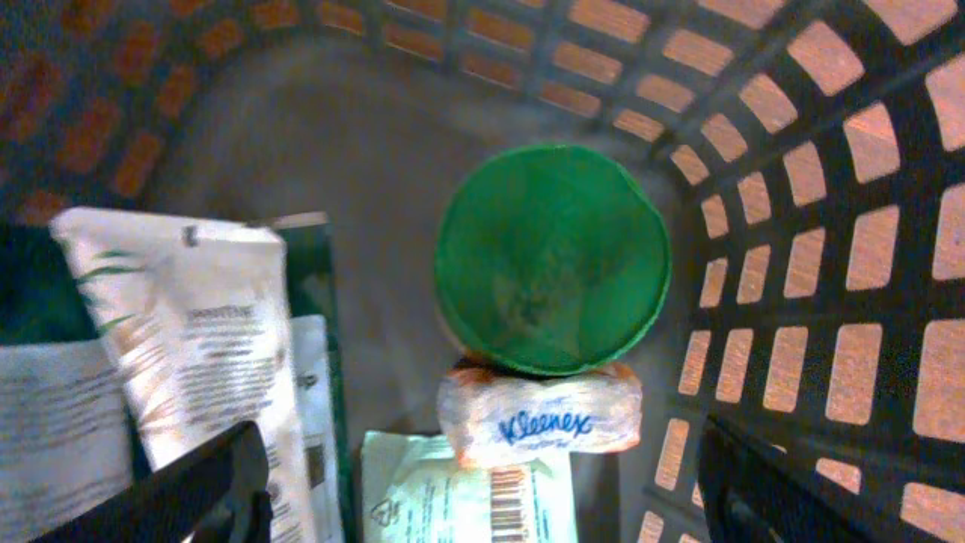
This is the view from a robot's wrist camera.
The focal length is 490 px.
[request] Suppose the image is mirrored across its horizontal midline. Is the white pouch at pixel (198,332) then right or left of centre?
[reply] left
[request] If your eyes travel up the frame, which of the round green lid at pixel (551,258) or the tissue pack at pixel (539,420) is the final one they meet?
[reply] the round green lid
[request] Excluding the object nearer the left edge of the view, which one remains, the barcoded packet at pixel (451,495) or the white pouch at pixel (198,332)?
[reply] the barcoded packet
